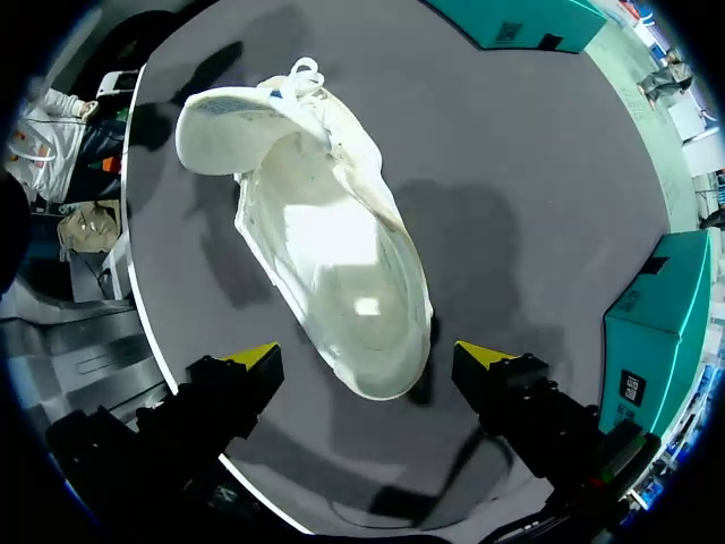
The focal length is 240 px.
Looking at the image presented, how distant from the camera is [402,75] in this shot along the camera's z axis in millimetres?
216

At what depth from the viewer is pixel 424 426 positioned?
21.8 centimetres

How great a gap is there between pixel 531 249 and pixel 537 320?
77 mm

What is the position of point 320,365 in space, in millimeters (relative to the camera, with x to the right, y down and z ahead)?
(-49, 107, 226)

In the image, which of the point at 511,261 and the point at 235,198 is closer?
the point at 511,261

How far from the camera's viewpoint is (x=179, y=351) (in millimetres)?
245

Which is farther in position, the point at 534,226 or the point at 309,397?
the point at 309,397

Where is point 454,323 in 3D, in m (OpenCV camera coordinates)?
(0.083, 0.060, 0.215)

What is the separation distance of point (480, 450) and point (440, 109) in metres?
0.414

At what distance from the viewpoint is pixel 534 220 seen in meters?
0.206

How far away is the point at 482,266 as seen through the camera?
212 mm

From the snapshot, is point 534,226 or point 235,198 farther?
point 235,198

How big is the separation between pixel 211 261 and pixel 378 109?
252 millimetres

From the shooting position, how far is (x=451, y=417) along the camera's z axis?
0.215 metres

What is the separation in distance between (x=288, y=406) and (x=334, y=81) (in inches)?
15.06

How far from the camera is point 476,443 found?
212 mm

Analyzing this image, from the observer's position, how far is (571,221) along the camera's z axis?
0.661ft

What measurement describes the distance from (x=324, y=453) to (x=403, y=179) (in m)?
0.334

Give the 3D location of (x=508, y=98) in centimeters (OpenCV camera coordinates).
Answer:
(17.1, -19.9, 20.5)

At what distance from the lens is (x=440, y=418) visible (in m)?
0.216

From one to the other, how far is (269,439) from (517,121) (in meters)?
0.504
